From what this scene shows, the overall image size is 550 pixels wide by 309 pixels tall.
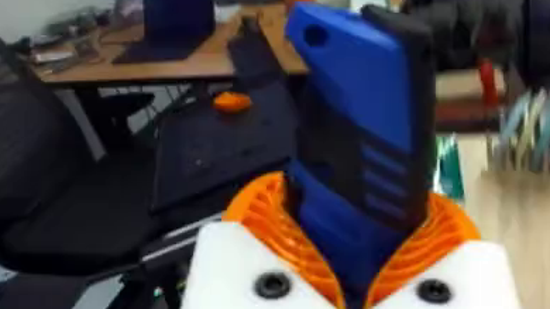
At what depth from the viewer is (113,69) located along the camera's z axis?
1.94 m

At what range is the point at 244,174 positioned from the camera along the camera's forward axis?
0.88m

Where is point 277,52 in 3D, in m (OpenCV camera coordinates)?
(0.009, -0.326, 1.662)

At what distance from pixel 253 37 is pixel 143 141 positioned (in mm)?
679

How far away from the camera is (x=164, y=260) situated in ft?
0.93

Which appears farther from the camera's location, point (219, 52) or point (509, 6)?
point (509, 6)

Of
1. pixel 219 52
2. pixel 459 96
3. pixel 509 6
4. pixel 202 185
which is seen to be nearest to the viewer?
pixel 202 185

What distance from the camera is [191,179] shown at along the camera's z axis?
929mm

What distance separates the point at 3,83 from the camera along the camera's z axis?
186.4 centimetres

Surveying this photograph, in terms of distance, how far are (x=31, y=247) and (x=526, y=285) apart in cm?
153.1

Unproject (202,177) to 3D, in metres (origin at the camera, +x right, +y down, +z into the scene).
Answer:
(-0.124, 0.039, 0.922)

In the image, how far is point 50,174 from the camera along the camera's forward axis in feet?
6.29

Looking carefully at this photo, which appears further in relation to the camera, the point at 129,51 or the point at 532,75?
the point at 532,75

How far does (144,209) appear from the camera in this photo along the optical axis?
5.610 ft

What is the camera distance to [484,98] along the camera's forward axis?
3.619ft

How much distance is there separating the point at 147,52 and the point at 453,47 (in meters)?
1.60

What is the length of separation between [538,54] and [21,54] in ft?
7.69

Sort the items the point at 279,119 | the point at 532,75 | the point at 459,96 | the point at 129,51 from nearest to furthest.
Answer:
the point at 279,119 < the point at 459,96 < the point at 129,51 < the point at 532,75

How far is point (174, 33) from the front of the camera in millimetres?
2122

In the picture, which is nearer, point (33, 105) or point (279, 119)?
point (279, 119)

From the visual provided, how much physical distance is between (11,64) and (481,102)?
5.227 feet

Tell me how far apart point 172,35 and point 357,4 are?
832 mm

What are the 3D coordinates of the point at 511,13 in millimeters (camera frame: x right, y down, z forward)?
(1303, -782, 2709)
